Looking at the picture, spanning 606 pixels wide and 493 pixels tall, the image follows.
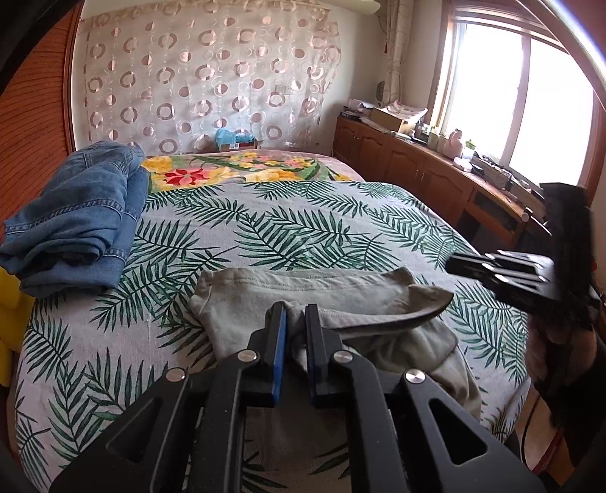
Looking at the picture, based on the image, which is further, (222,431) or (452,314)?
(452,314)

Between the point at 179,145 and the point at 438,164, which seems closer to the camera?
the point at 438,164

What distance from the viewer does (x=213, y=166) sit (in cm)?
105.3

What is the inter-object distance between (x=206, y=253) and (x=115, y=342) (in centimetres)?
13.5

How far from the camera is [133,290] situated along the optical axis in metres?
0.186

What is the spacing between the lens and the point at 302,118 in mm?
1799

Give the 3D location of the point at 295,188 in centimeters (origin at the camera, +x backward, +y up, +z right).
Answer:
(-38.8, 11.3, -0.2)

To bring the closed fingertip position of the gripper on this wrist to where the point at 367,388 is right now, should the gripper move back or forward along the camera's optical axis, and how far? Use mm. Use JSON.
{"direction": "back", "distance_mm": 70}

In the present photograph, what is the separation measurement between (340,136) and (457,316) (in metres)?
2.107

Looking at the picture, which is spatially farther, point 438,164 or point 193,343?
point 438,164

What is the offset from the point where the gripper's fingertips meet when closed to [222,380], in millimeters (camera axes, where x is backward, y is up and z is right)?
(65, -6, -24)

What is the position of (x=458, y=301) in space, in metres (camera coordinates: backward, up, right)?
(-0.234, -0.057, 0.197)

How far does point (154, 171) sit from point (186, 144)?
87.1cm

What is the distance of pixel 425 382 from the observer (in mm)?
61

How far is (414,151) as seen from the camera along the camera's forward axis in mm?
1301

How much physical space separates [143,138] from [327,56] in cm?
168.2

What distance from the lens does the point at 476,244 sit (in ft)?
3.464

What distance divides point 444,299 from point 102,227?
0.316m

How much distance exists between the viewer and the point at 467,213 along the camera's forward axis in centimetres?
105.9

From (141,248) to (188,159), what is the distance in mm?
1071

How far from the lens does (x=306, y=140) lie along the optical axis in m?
1.945

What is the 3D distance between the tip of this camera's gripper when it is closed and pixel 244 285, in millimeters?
72

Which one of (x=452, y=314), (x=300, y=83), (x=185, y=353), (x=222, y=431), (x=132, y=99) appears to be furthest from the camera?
(x=300, y=83)

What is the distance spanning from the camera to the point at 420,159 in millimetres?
1269

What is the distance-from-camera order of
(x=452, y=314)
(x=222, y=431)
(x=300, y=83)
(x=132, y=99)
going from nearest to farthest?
(x=222, y=431) → (x=452, y=314) → (x=132, y=99) → (x=300, y=83)

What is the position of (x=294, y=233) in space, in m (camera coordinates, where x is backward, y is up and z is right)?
(-0.291, 0.027, -0.004)

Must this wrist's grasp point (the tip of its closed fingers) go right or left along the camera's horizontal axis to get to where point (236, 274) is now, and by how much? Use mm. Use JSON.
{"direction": "left", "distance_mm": 51}
